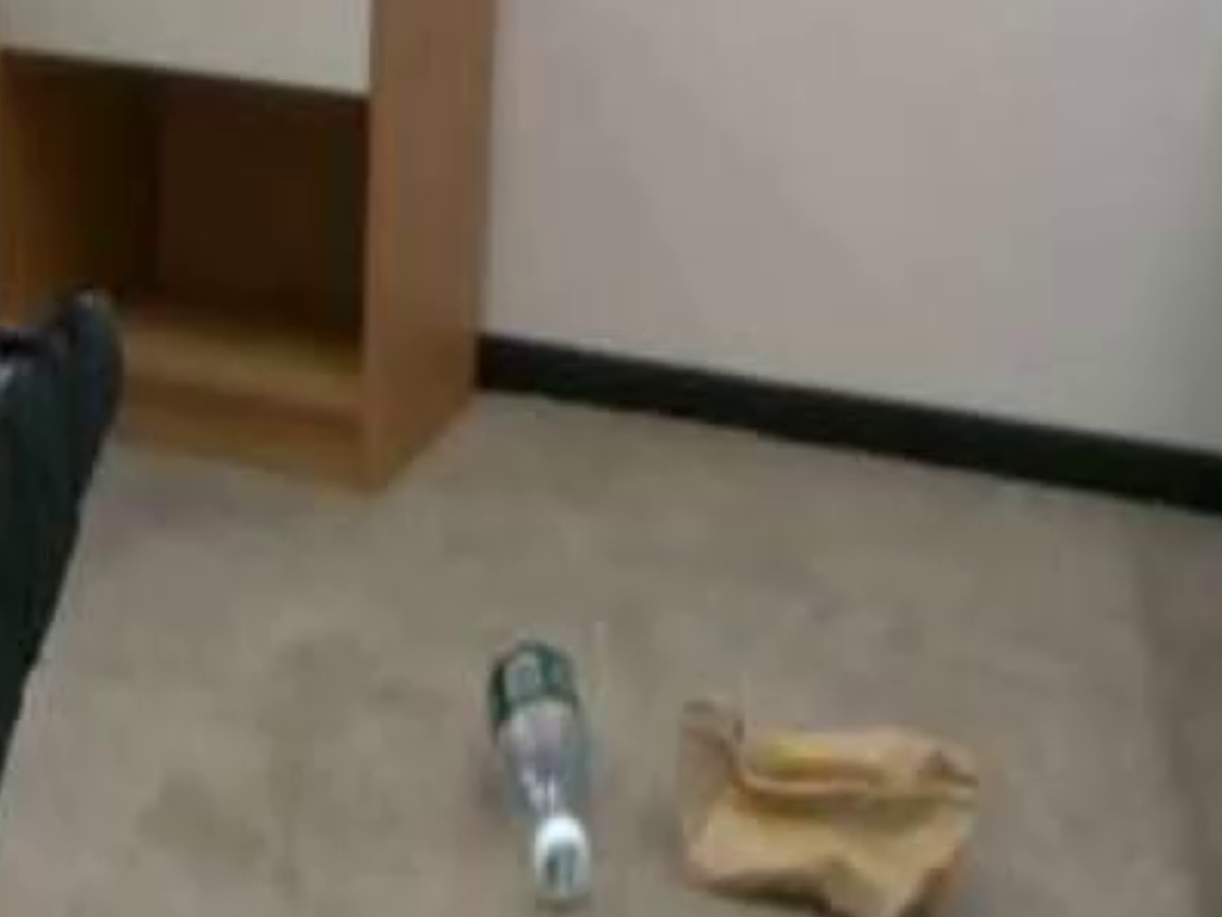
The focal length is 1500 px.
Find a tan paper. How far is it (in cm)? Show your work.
Pixel: (851, 823)
Edges: (683, 804), (966, 844)
Size in the image = sqrt((966 - 683)^2 + (844 - 804)^2) = 286 px
Real size ≈ 16.6 cm
Distance from the camera = focal length * real size / size in the image = 1500 * 16.6 / 286 = 87.1 cm
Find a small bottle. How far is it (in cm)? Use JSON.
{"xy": [534, 693], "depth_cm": 92.7}
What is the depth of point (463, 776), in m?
0.961
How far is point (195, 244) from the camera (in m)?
1.664
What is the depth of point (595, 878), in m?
0.873
